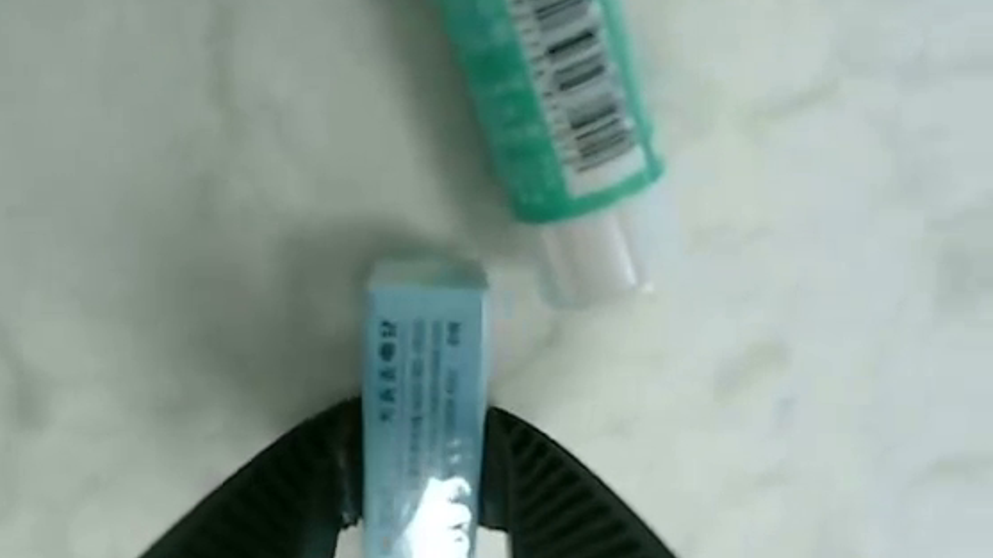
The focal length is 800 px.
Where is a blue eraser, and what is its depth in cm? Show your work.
Position in the image: (423, 336)
Edges: (364, 465), (480, 466)
Size in pixels = √((480 − 364)² + (466 − 465)²) = 116 px
True size ≈ 1.7 cm
Distance = focal length × true size / size in pixels = 800 × 1.7 / 116 = 11.7 cm
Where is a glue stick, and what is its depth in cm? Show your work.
Position in the image: (539, 52)
Edges: (474, 105), (629, 51)
Size in pixels = √((629 − 474)² + (105 − 51)²) = 164 px
True size ≈ 2.1 cm
Distance = focal length × true size / size in pixels = 800 × 2.1 / 164 = 10.2 cm
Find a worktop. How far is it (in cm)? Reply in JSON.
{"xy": [66, 159], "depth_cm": 11.0}
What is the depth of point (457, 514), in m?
0.116
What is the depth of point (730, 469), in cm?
13.3
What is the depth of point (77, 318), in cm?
11.5
